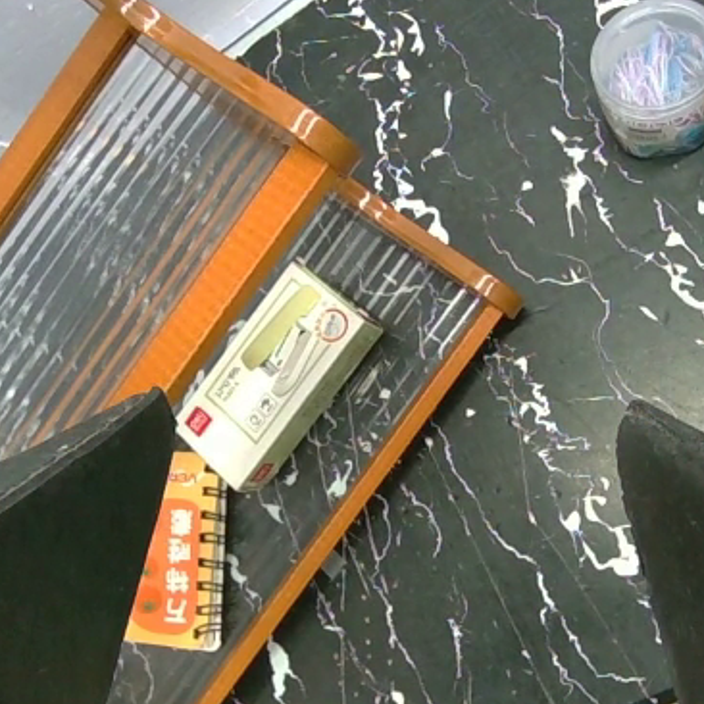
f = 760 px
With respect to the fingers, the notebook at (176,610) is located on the left.
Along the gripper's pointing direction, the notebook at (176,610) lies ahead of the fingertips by 59 mm.
